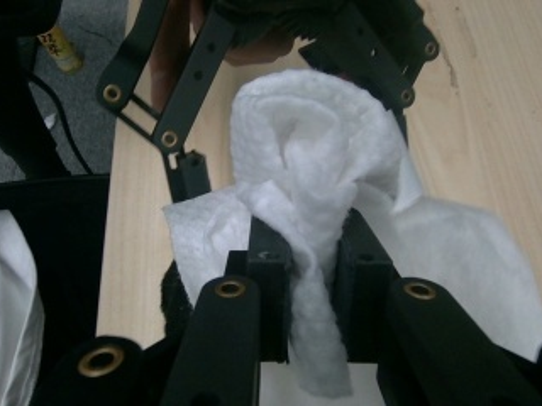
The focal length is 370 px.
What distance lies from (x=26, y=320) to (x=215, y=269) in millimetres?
257

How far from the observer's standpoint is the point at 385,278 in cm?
7.4

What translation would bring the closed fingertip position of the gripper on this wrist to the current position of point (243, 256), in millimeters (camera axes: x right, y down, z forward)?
(-14, 4, -25)

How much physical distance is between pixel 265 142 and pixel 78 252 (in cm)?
30.8

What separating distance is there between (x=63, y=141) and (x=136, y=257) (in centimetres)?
92.6

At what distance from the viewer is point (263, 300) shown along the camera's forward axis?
0.252 feet

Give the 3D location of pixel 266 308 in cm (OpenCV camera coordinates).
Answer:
(-0.1, 2.2, 7.7)

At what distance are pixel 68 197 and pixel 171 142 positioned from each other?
38.1 centimetres

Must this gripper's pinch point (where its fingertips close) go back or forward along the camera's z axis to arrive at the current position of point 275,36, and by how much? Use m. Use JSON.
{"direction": "forward", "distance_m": 0.034}

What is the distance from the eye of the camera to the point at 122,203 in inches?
9.62

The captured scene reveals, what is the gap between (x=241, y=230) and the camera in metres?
0.10

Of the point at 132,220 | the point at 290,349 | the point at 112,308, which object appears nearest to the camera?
the point at 290,349

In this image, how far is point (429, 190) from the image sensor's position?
0.837 feet

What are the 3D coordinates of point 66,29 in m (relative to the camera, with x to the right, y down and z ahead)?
(-0.666, -0.567, 1.181)

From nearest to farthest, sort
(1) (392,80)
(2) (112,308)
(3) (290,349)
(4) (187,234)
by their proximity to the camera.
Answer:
(3) (290,349) < (4) (187,234) < (1) (392,80) < (2) (112,308)

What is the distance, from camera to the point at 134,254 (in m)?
0.23

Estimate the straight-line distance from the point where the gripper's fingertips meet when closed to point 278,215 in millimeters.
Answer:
26

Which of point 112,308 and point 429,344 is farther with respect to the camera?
point 112,308

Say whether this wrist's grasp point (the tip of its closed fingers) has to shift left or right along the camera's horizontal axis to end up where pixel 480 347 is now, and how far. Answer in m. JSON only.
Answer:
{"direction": "right", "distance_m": 0.024}

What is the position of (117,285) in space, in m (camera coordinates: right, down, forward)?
(-0.095, 0.051, 0.224)

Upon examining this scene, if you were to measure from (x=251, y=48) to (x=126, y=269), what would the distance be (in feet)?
0.51

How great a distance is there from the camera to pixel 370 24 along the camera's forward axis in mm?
145

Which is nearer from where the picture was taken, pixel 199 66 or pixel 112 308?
pixel 199 66

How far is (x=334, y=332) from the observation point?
82 mm

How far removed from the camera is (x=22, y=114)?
405mm

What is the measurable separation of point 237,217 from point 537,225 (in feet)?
0.79

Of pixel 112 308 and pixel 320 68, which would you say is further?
pixel 112 308
